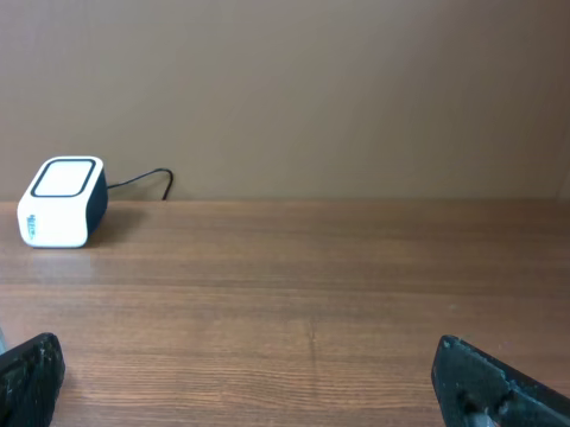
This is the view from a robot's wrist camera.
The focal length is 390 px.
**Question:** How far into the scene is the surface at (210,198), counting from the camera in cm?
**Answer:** 64.3

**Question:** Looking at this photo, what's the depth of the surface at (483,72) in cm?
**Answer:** 59.3

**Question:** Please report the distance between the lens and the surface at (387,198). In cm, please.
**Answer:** 66.8

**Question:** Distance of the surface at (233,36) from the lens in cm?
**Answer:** 53.9

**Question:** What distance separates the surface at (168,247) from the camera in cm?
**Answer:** 49.3

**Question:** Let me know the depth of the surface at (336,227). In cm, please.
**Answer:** 56.6

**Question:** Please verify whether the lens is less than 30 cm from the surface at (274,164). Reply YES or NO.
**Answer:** NO

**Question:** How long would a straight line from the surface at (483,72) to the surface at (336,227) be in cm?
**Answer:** 31.6

